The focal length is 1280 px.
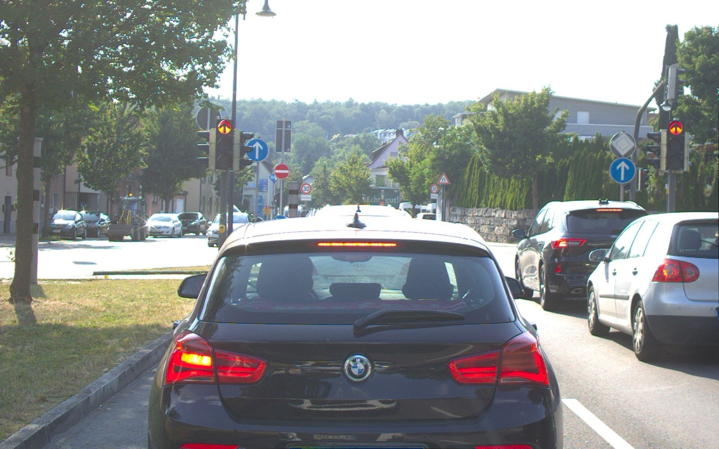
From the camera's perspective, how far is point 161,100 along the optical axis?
1732 cm

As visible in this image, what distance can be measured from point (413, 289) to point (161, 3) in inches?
484

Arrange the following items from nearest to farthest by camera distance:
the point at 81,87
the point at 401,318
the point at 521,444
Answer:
1. the point at 521,444
2. the point at 401,318
3. the point at 81,87

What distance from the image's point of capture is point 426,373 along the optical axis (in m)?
4.86

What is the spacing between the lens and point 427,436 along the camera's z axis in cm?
482

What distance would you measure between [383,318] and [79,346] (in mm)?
7830

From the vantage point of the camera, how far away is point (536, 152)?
202 feet

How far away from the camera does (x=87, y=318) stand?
51.8 ft

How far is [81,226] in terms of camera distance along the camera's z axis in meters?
65.8

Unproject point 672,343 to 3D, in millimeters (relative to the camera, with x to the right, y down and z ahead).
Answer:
(2991, 1162, 12155)

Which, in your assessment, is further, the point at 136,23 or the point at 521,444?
the point at 136,23

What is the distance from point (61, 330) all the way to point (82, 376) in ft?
13.5

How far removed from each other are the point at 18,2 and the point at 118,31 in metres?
1.73

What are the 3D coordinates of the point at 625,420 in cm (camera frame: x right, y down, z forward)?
(192, 143, 920)

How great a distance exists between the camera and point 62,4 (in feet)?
49.5

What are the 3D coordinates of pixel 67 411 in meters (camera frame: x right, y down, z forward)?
(-1.97, 1.29, 8.71)

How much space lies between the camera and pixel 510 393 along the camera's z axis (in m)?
4.99

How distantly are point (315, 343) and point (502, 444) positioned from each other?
0.81 meters

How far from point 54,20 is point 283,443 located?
36.2 ft

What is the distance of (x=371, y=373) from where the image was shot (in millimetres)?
4678

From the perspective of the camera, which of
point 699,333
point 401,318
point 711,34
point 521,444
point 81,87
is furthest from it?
point 711,34

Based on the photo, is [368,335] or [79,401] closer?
[368,335]

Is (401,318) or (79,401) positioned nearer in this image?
(401,318)
